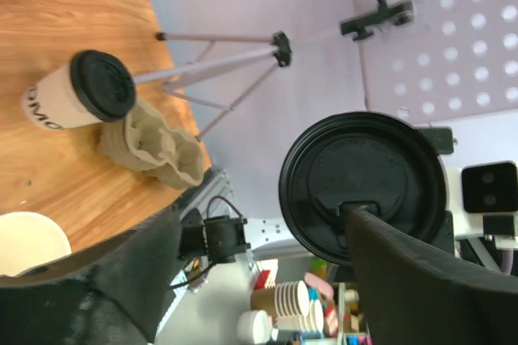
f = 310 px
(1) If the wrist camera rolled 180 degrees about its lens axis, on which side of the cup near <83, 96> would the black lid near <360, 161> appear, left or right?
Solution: left
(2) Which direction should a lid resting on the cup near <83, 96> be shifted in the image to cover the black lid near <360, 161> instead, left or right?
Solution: right
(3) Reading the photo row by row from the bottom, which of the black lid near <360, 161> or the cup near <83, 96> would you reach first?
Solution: the black lid
